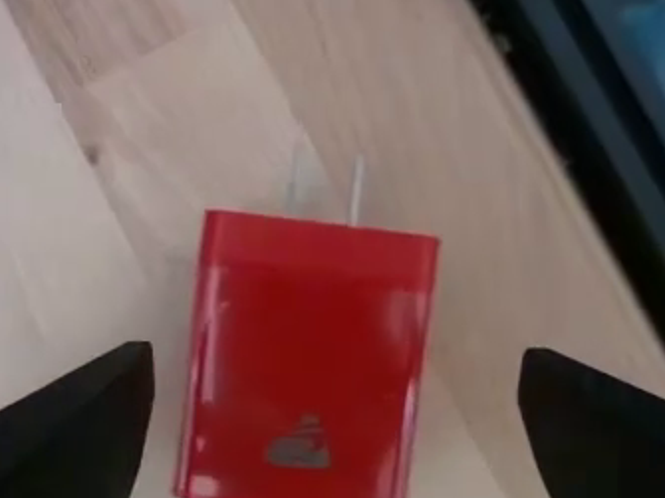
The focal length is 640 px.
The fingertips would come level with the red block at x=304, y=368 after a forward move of 0.009 m.
